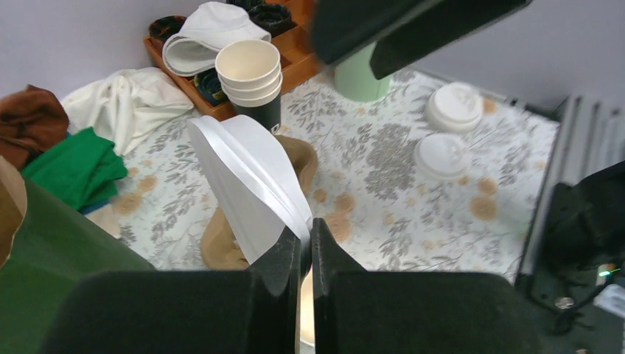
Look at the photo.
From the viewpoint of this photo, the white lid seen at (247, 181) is 11 centimetres away.
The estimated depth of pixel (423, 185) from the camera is 49 centimetres.
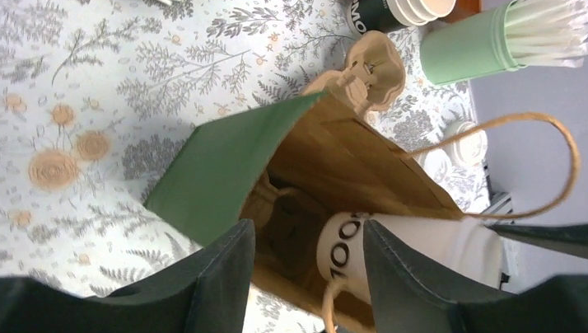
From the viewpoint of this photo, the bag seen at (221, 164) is 26 centimetres away.
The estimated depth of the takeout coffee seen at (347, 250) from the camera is 26 centimetres.
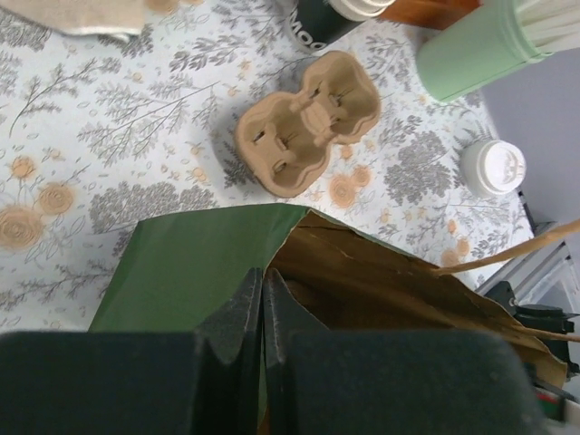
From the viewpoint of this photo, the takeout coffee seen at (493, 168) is 63 centimetres away.
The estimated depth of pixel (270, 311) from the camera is 10 centimetres.
